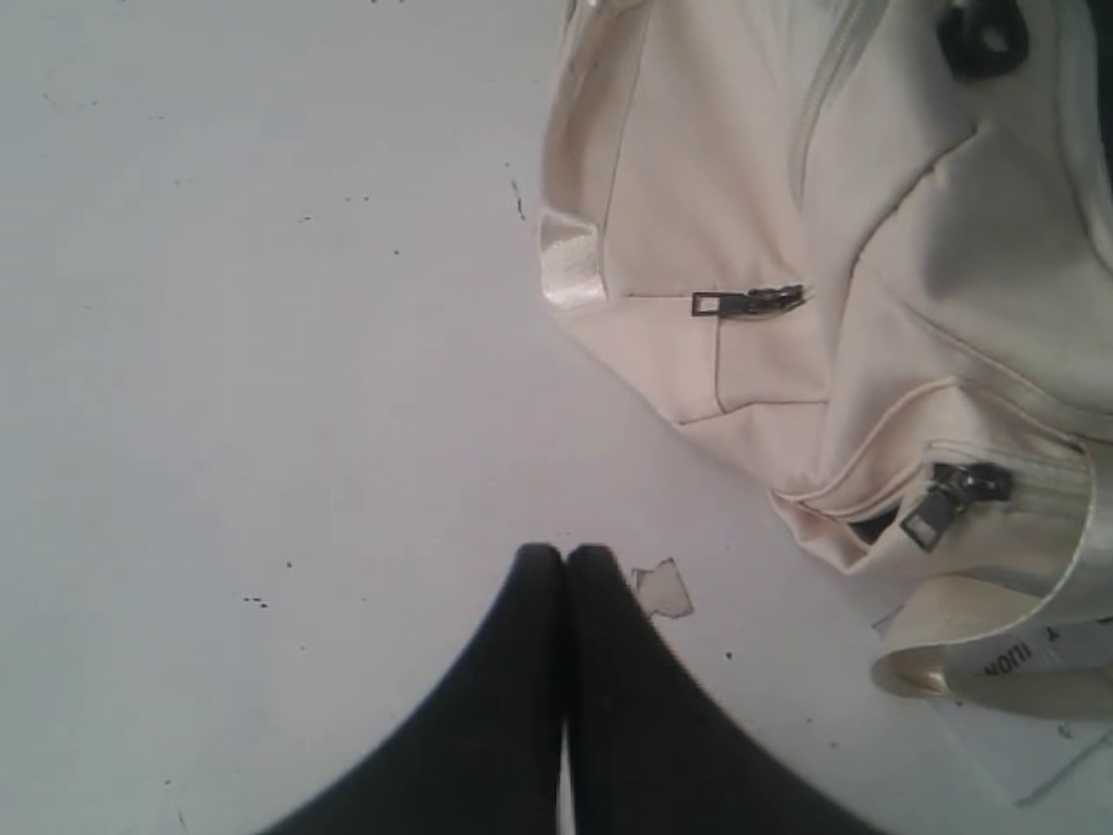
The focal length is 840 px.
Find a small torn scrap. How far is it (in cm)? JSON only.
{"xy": [658, 590], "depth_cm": 26.1}
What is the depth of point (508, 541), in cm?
26.7
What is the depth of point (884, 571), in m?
0.22
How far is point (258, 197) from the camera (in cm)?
34.2
